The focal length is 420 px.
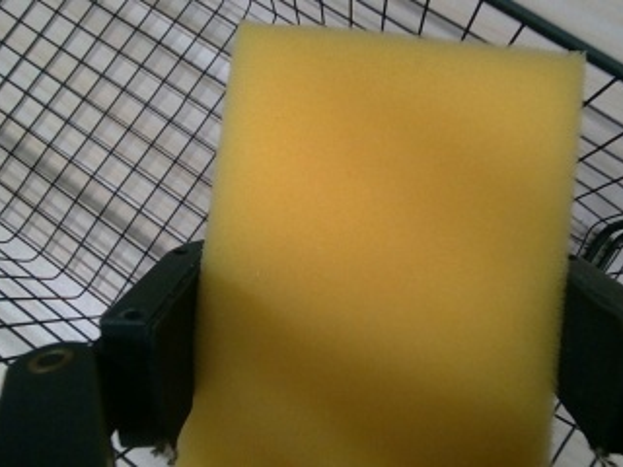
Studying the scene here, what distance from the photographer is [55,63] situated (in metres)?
0.19

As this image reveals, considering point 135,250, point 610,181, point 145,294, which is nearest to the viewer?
point 145,294

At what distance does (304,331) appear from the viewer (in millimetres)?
78

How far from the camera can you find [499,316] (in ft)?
0.25

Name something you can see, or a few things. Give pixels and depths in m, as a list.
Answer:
- yellow sponge (390, 263): 0.077 m

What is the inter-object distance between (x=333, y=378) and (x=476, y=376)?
2.6 cm

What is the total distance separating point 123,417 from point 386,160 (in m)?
0.06

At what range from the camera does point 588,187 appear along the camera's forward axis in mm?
153

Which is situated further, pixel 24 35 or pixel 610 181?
pixel 24 35

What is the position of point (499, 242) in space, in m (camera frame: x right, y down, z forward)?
(0.034, 0.002, 0.076)

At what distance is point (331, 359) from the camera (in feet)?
0.25

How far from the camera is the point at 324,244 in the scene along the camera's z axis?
7.8 centimetres

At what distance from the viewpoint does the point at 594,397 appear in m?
0.07

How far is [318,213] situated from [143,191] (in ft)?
0.42

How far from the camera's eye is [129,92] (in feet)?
0.61

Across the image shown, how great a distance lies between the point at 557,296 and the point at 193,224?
139 mm

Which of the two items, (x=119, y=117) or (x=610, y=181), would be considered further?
(x=119, y=117)

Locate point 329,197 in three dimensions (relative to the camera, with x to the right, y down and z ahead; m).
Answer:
(0.003, -0.007, 0.078)
